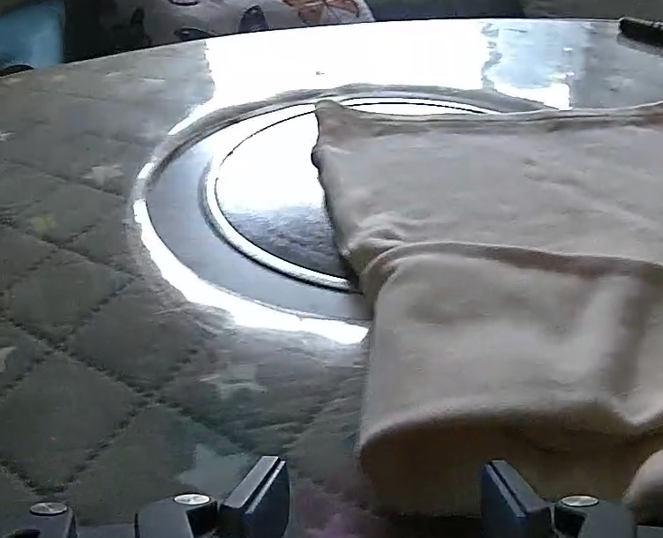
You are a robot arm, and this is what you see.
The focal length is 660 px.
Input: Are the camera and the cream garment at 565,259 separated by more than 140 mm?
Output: Yes
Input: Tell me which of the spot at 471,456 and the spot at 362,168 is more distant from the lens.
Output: spot at 362,168
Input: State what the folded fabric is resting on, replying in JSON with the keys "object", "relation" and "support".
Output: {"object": "folded fabric", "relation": "on", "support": "table"}
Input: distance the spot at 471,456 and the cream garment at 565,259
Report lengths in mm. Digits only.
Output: 106
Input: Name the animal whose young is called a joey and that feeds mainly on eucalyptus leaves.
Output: Koala
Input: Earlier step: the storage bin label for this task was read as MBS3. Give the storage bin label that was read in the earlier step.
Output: MBS3
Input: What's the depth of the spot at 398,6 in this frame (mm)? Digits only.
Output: 1885
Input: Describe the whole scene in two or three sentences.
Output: A piece of beige cloth lies folded on a table with a shiny, clear-looking surface over a quilted pattern with stars. It partly covers a round disc with a shiny rim, and bright light reflects off the tabletop. Dark gripper parts show along the bottom edge, and some patterned fabric is visible in the background.
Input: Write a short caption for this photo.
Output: Folded beige cloth on a shiny table
